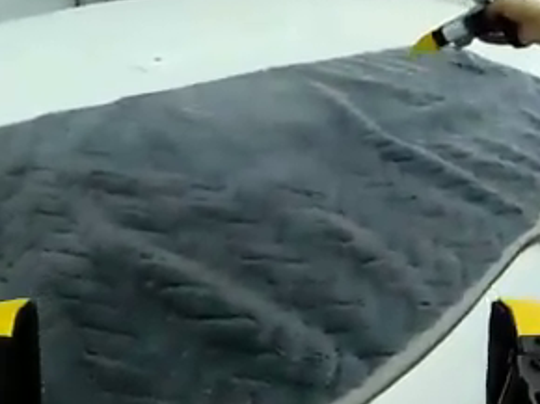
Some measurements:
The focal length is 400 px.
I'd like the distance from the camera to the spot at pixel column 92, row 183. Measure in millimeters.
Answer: ~246 mm
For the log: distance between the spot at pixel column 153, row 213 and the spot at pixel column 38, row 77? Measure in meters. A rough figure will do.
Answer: ~0.34 m
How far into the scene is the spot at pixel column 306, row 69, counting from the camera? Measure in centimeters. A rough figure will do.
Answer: ~44 cm
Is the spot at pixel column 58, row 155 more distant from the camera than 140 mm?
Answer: yes
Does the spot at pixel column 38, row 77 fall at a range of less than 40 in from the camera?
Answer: yes
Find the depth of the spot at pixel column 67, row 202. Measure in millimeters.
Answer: ~229 mm
